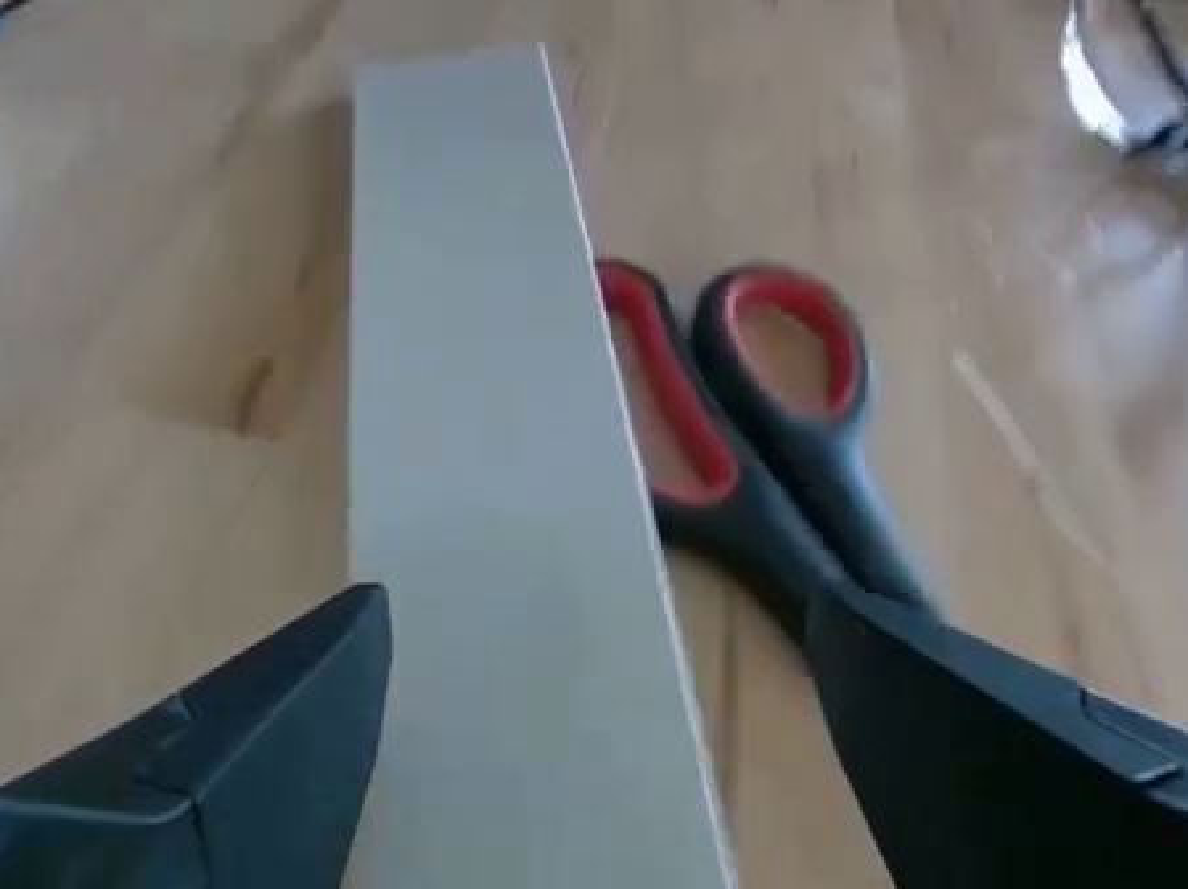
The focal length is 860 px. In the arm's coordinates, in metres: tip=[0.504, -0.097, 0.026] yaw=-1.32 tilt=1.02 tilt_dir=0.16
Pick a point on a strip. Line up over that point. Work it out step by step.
Strip: at (541, 845)
Where the gripper would land: (570, 706)
Error right in the image ≈ -0.004 m
Error up in the image ≈ -0.020 m
Image right, in the arm's axes = (cos(yaw), sin(yaw)) = (cos(-1.32), sin(-1.32)) = (0.248, -0.969)
Image up, in the arm's axes = (-sin(yaw), cos(yaw)) = (0.969, 0.248)
Move = error right * image right + error up * image up = -0.004 * (0.248, -0.969) + (-0.020) * (0.969, 0.248) = (-0.020, -0.001) m
Target = tip + move = (0.504, -0.097) + (-0.020, -0.001) = (0.484, -0.098) m
Distance to move = sqrt((-0.020)^2 + (-0.001)^2) = 0.02002 m
Lined up before moving (within 0.02 m)? 0.02002 >= 0.02, so no
